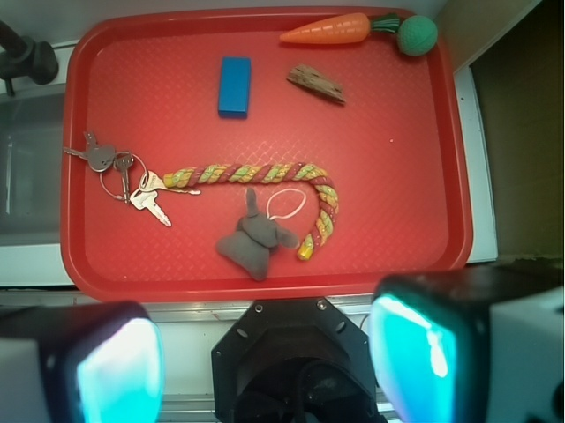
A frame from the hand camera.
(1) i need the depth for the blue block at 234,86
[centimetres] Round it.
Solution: 29 cm.
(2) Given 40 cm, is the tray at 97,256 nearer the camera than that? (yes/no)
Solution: Yes
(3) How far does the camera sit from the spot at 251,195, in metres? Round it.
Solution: Close to 0.28 m.
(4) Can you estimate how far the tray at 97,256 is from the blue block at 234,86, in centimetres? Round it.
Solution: Straight line: 22 cm.
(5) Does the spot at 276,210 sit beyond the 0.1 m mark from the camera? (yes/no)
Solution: Yes
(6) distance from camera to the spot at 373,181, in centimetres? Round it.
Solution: Approximately 29 cm.
